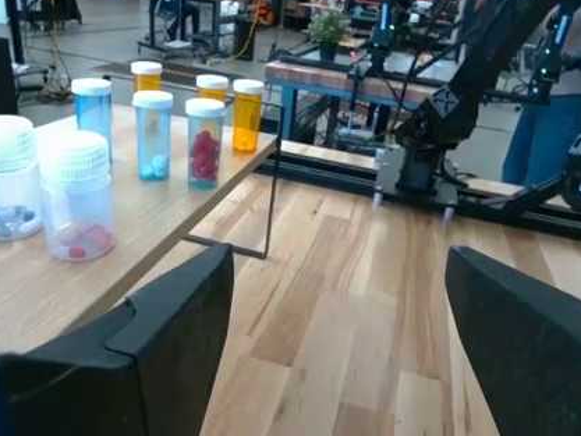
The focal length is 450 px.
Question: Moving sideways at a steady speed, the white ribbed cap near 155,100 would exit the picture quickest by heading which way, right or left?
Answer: left

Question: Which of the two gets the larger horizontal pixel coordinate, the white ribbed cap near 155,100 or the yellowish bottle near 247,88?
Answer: the yellowish bottle

